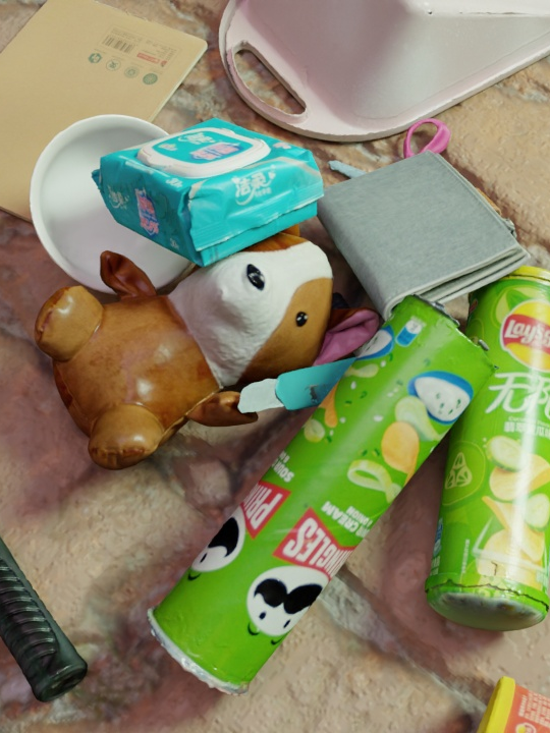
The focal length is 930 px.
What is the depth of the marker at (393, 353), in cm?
62.1
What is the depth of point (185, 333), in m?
0.517
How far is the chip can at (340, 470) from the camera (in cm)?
52.7
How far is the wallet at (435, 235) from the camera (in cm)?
61.1
